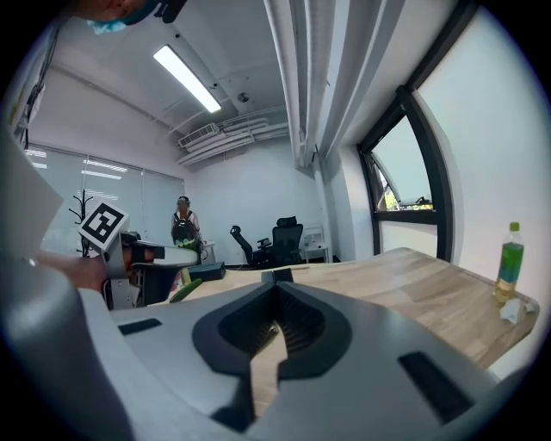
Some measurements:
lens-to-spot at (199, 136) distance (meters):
2.1
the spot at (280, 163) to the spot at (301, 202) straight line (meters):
0.9
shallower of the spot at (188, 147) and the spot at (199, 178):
spot at (188, 147)
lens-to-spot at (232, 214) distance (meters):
2.7
